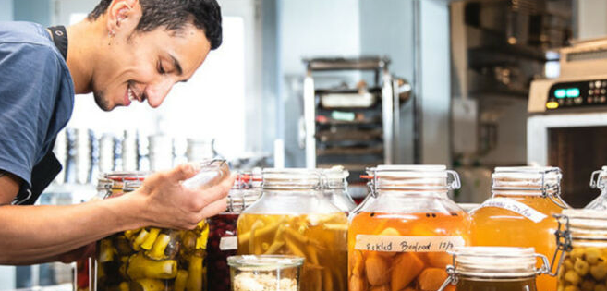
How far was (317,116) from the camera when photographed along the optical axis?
468 cm

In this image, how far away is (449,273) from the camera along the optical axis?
931 mm

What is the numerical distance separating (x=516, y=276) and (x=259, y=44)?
4217 millimetres

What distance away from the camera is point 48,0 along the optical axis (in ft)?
14.2

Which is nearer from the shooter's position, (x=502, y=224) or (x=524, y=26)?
(x=502, y=224)

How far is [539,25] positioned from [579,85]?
3062 mm

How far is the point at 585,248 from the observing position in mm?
823

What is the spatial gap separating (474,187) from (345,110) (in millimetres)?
984

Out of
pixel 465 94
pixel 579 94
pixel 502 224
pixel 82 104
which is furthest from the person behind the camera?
pixel 465 94

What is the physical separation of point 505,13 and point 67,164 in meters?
3.36

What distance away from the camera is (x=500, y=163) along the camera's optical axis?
549 cm

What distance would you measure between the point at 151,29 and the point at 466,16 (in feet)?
14.6

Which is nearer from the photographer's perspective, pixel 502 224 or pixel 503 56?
pixel 502 224

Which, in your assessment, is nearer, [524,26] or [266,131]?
[266,131]

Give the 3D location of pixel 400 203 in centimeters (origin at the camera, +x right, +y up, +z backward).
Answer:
(12, -7, -104)

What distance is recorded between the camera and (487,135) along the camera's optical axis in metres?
5.39

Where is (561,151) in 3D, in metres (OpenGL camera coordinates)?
(1.09, -0.02, -3.42)

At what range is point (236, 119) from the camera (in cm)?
490

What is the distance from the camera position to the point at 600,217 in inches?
32.2

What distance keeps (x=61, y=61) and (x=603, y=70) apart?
2739mm

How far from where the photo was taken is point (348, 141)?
474 cm

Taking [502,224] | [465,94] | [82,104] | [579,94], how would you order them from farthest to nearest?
[465,94], [82,104], [579,94], [502,224]

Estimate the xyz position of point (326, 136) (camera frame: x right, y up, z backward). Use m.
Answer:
(0.13, 0.05, -4.65)
